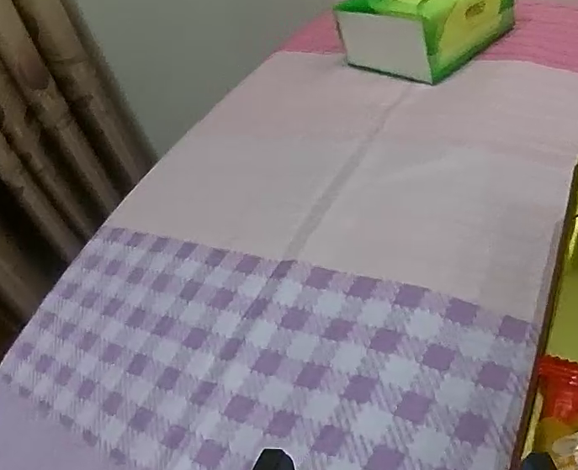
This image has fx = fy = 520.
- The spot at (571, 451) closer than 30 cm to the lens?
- yep
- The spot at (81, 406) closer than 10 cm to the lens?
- nope
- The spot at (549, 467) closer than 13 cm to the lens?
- yep
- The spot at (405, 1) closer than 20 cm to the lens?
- nope
